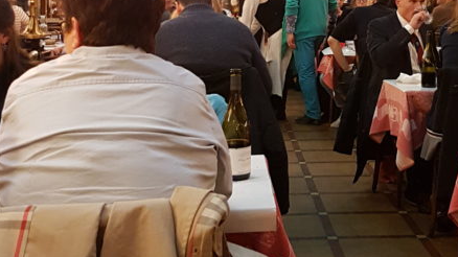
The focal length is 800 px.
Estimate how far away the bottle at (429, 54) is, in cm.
419.0
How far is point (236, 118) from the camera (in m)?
2.06
